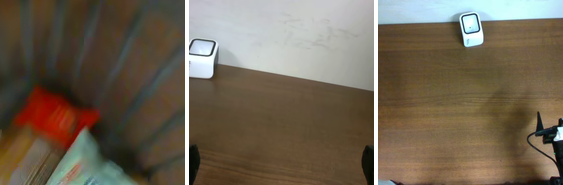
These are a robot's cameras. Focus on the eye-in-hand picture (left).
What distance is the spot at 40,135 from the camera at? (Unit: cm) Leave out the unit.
39
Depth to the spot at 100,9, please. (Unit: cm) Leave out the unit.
26
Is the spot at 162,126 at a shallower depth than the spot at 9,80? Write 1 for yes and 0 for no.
1
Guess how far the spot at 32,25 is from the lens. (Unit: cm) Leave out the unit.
32
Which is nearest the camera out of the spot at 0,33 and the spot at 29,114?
spot at 0,33
